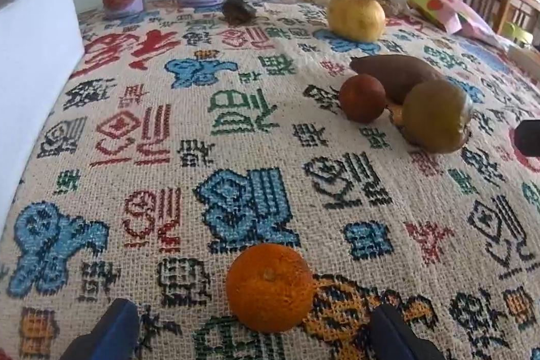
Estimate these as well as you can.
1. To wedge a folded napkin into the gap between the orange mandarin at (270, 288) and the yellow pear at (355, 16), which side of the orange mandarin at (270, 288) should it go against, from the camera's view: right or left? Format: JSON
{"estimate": "right"}
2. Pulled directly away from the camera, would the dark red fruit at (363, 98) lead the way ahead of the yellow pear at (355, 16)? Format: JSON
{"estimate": "no"}
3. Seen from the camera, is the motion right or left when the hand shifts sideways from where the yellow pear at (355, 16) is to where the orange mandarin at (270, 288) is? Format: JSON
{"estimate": "left"}
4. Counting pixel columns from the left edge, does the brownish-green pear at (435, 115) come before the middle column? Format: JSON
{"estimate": "no"}
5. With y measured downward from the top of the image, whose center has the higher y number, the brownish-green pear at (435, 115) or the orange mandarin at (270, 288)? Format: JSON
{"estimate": "the orange mandarin"}
